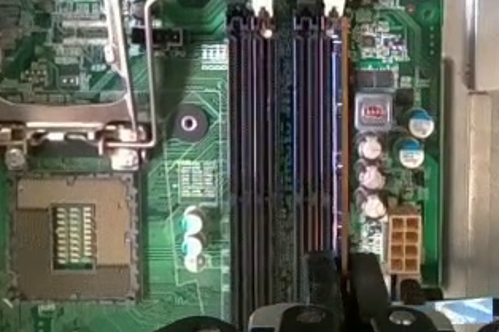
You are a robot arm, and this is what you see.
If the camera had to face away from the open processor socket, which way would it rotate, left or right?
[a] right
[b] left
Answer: [a]
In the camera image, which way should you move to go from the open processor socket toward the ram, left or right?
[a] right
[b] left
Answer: [a]
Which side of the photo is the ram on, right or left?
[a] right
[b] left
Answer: [a]
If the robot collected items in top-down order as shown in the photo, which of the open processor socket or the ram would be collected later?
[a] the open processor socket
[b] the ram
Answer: [a]
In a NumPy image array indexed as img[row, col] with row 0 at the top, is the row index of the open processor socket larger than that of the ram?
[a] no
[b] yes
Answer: [b]
